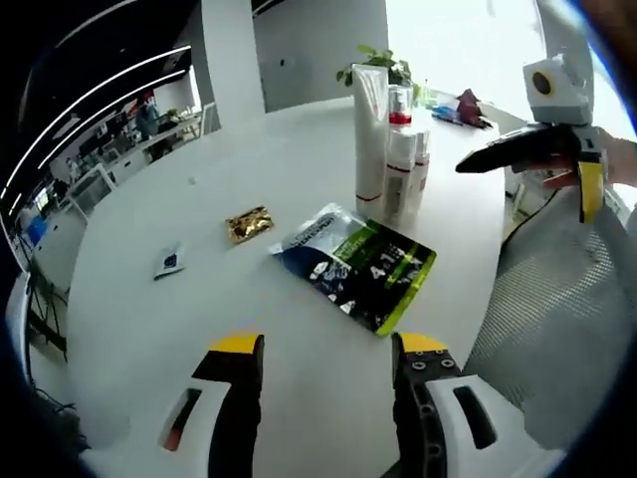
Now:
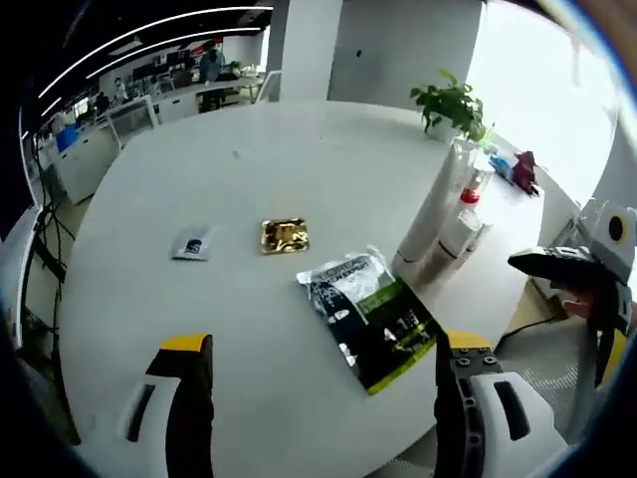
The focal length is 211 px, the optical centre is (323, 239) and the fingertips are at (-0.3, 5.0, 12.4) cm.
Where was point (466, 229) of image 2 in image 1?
[403, 138]
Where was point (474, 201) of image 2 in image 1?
[407, 121]
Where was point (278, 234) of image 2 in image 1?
[243, 224]
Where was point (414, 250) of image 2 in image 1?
[370, 186]
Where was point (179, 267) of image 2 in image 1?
[162, 284]
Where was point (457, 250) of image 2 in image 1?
[406, 163]
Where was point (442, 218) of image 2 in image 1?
[380, 144]
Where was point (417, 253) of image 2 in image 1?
[375, 188]
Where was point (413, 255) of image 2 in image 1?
[371, 191]
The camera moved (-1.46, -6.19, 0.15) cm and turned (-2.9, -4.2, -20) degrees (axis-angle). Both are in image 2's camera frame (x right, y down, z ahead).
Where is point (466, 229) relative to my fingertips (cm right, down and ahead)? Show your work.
Match in image 1: (403, 138)
Lens distortion: too large to triangulate
Depth ≈ 16.9 cm
Right of the camera ≈ 13.8 cm
Down from the camera ≈ -0.9 cm
From the fingertips = (right, down, depth) − fingertips = (13.8, -0.9, 16.9) − (-0.3, 5.0, 12.4) = (14.1, -5.9, 4.5) cm
Would closing now pinch that exact spot? no
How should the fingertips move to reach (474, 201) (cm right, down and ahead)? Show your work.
Match in image 1: (407, 121)
Lens distortion: too large to triangulate
Depth ≈ 19.5 cm
Right of the camera ≈ 17.4 cm
Down from the camera ≈ -4.3 cm
From the fingertips = (right, down, depth) − fingertips = (17.4, -4.3, 19.5) − (-0.3, 5.0, 12.4) = (17.7, -9.3, 7.1) cm
Would closing now pinch that exact spot? no
